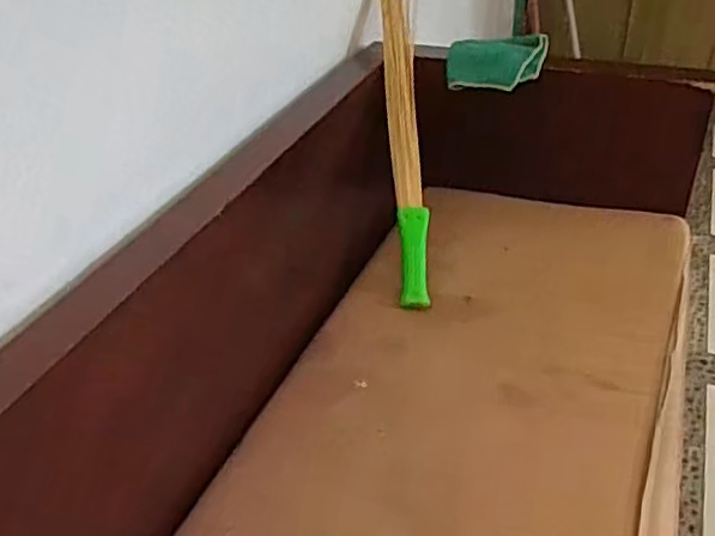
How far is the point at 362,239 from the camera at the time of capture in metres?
1.13

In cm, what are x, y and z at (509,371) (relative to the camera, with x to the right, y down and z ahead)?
(20.6, 14.0, 93.0)

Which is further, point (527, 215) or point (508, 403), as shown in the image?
point (527, 215)

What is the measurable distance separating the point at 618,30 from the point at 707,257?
3.375 ft

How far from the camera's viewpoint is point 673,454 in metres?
0.79

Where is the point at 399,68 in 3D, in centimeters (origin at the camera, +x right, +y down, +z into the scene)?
(7.2, -33.6, 118.9)

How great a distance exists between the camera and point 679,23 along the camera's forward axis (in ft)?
7.67

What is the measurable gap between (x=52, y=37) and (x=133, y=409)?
1.174ft

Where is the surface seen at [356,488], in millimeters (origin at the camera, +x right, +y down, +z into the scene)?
(-1, 237, 747)

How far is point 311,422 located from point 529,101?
2.377 feet

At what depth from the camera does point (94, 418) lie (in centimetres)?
66.3

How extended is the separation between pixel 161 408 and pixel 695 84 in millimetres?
942

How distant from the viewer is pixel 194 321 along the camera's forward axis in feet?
2.57

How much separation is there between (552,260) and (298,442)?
0.55 metres

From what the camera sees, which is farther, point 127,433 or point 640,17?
point 640,17

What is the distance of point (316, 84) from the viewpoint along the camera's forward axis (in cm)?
110.8

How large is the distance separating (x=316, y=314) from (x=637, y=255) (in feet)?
1.73

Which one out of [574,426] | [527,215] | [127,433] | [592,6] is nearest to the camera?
[127,433]

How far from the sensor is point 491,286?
42.23 inches

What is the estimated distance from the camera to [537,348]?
964 mm

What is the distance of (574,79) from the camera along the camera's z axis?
1.19m

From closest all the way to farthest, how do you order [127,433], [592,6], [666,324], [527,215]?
[127,433] < [666,324] < [527,215] < [592,6]
